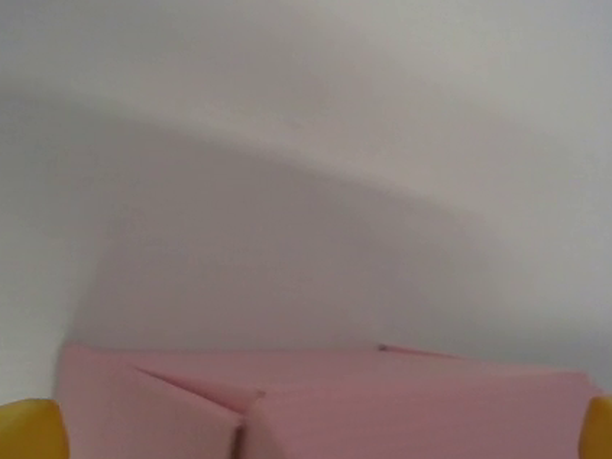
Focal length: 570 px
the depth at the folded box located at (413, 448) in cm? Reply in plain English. Estimated at 11.8 cm.
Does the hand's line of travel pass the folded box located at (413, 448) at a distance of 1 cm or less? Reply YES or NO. NO
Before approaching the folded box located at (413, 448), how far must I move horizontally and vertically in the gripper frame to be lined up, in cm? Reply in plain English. The gripper should go 1.7 cm to the right and 2.4 cm down.
